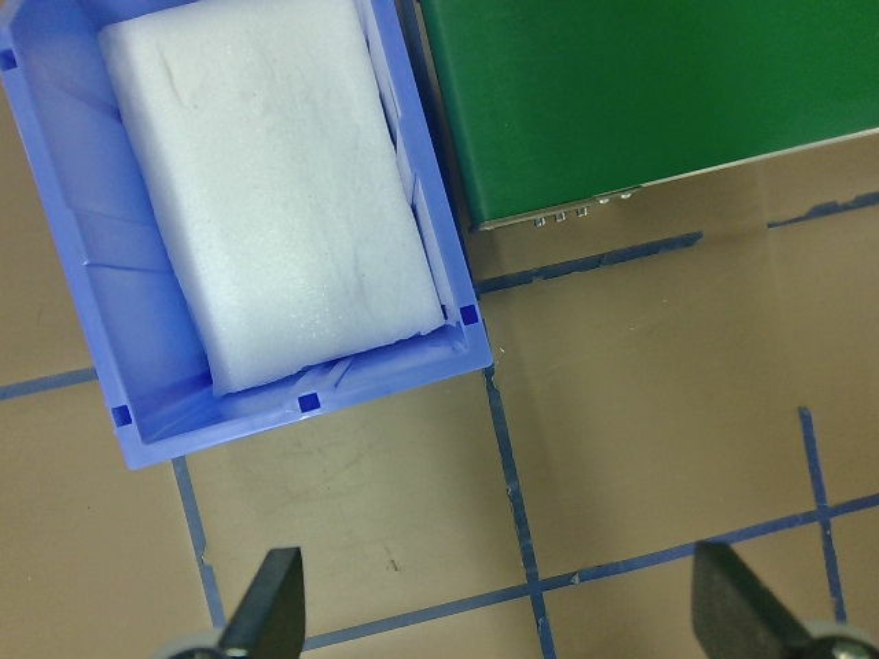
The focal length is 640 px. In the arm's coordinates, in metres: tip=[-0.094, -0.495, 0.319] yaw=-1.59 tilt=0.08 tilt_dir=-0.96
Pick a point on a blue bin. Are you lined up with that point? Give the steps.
Blue bin: at (166, 412)
Going straight down, the gripper lands at: (432, 384)
Offset right in the image ~ -0.158 m
Offset up in the image ~ 0.002 m
Image right, in the arm's axes = (cos(yaw), sin(yaw)) = (cos(-1.59), sin(-1.59)) = (-0.019, -1.000)
Image up, in the arm's axes = (-sin(yaw), cos(yaw)) = (1.000, -0.019)
Move = offset right * image right + offset up * image up = -0.158 * (-0.019, -1.000) + 0.002 * (1.000, -0.019) = (0.005, 0.158) m
Target = tip + move = (-0.094, -0.495) + (0.005, 0.158) = (-0.089, -0.337) m
Distance to move = sqrt(0.005**2 + 0.158**2) = 0.158 m
Lined up (within 0.02 m)? 0.158 >= 0.02, so no
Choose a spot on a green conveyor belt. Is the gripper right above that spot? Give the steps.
Green conveyor belt: at (578, 99)
Going straight down, the gripper lands at: (432, 384)
Offset right in the image ~ 0.091 m
Offset up in the image ~ 0.190 m
Image right, in the arm's axes = (cos(yaw), sin(yaw)) = (cos(-1.59), sin(-1.59)) = (-0.019, -1.000)
Image up, in the arm's axes = (-sin(yaw), cos(yaw)) = (1.000, -0.019)
Move = offset right * image right + offset up * image up = 0.091 * (-0.019, -1.000) + 0.190 * (1.000, -0.019) = (0.188, -0.095) m
Target = tip + move = (-0.094, -0.495) + (0.188, -0.095) = (0.094, -0.590) m
Distance to move = sqrt(0.188**2 + (-0.095)**2) = 0.211 m
Lined up (within 0.02 m)? 0.211 >= 0.02, so no
